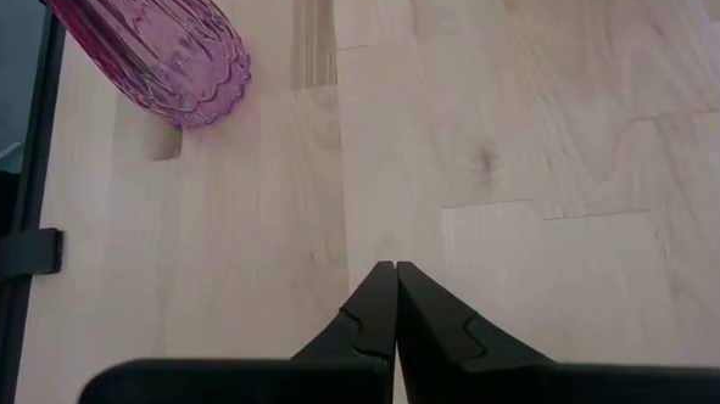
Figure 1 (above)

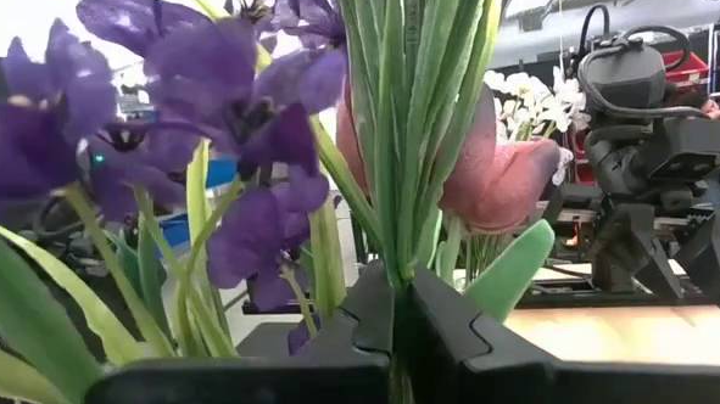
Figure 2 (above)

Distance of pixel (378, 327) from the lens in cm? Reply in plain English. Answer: That's 6.7 centimeters.
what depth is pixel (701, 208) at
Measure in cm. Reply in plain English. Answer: 33.1 centimeters.
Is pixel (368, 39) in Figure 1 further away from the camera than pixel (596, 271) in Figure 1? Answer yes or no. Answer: Yes.
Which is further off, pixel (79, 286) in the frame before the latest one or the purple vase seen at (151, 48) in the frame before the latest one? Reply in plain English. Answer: The farther one is pixel (79, 286) in the frame before the latest one.
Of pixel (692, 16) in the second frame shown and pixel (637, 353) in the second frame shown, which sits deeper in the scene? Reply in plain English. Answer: My answer is pixel (692, 16) in the second frame shown.
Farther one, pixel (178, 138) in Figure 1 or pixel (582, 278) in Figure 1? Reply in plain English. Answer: Pixel (178, 138) in Figure 1, by depth.
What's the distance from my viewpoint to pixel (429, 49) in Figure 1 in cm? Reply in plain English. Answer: It's about 21.5 centimeters away.
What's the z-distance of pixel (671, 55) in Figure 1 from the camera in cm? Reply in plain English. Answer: Roughly 19.2 centimeters from the viewpoint.
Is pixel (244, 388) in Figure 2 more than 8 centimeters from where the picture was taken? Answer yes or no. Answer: No.
